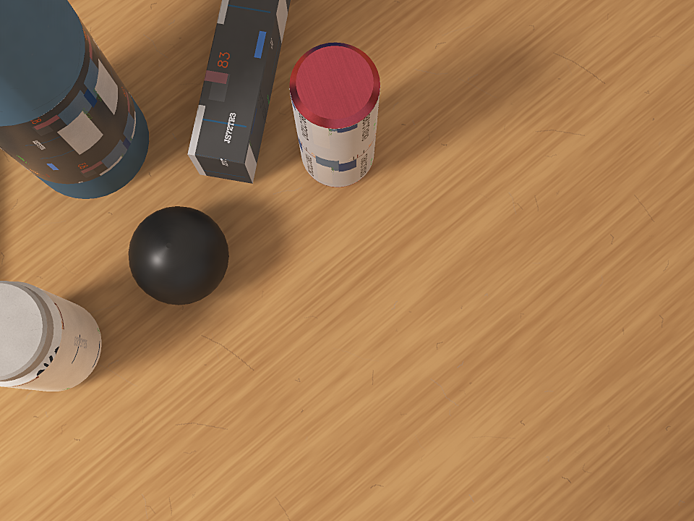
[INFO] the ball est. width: 0.06 m
